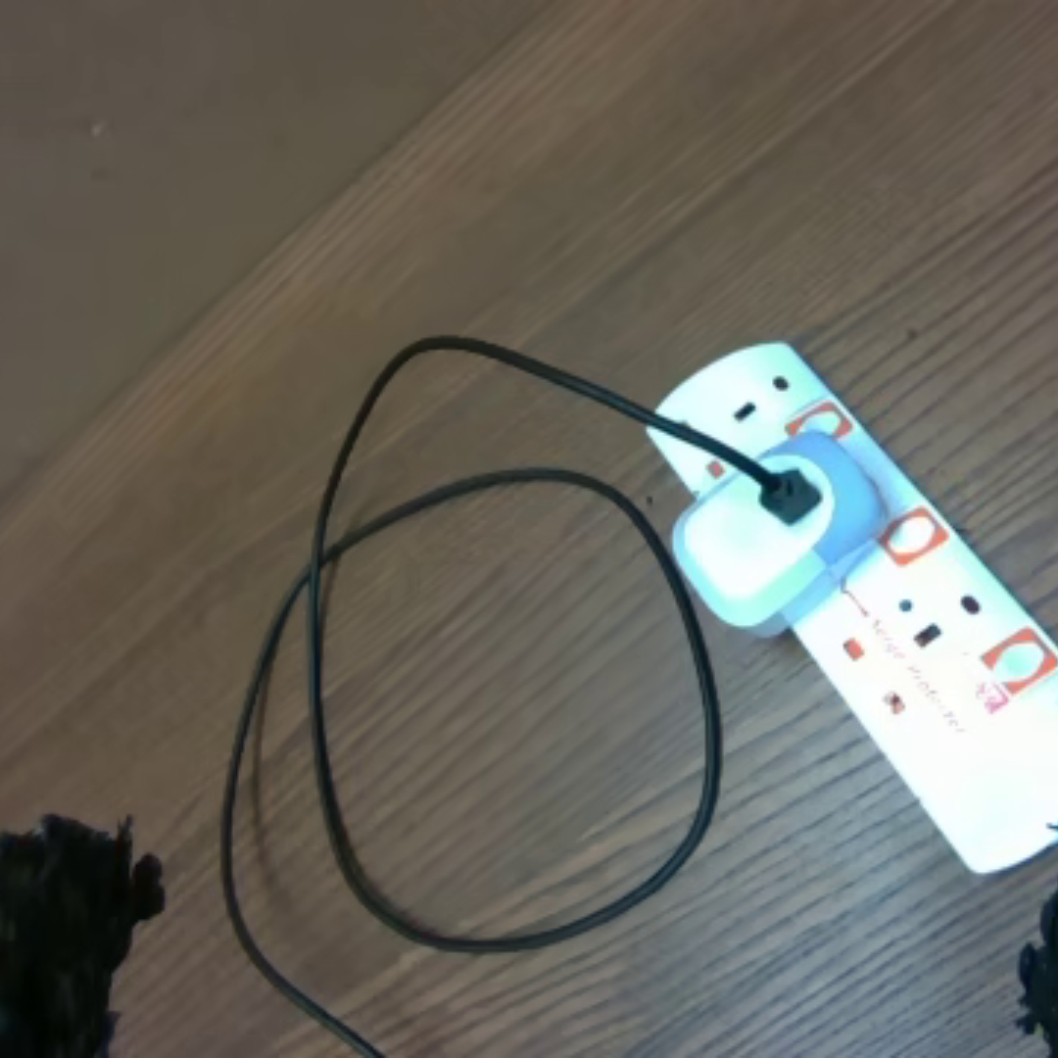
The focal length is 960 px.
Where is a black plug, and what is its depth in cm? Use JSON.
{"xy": [794, 498], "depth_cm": 30.9}
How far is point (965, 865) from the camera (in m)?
0.315
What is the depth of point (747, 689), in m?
0.362
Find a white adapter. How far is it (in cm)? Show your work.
Position in the image: (1003, 739)
Endpoints: (815, 659), (956, 535)
Size in pixels = sqrt((956 - 815)**2 + (659 - 535)**2) = 188 px
Physical size ~ 6.4 cm
Distance = focal length * physical size / size in pixels = 960 * 6.4 / 188 = 32.7 cm
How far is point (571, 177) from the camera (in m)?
0.467
